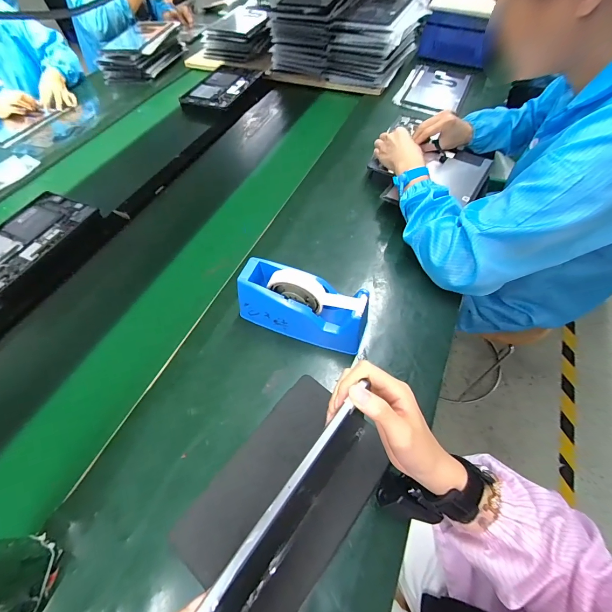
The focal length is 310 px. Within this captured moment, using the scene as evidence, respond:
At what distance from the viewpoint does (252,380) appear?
46.9 cm

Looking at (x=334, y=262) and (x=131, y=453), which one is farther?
(x=334, y=262)

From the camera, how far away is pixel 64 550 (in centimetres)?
35.6

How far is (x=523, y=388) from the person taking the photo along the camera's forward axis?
1.160 meters

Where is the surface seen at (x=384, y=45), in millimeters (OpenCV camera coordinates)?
(225, -742, 885)

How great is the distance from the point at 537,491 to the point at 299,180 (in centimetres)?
67.5

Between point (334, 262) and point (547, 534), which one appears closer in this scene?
point (547, 534)

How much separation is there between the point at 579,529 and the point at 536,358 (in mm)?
1049

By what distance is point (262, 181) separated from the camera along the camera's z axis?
707mm

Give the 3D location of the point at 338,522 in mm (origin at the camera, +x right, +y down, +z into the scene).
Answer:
(39, 257, 368)

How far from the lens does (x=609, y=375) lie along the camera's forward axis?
1.116 m

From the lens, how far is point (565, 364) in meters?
1.209

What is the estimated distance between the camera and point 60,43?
115.6 centimetres

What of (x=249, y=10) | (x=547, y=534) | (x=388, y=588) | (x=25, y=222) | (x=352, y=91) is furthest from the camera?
(x=249, y=10)

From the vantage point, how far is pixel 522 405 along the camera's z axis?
1.135m

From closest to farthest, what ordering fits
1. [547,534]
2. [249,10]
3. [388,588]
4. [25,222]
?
[547,534] → [388,588] → [25,222] → [249,10]

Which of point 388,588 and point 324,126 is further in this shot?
point 324,126

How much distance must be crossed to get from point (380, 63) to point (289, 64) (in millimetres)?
310

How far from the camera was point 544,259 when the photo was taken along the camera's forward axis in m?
0.524

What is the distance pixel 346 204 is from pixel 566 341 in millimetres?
1175

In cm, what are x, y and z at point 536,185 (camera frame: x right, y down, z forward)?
(33.2, -17.4, 44.7)

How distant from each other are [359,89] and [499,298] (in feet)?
2.534

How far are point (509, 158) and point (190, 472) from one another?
1092 millimetres
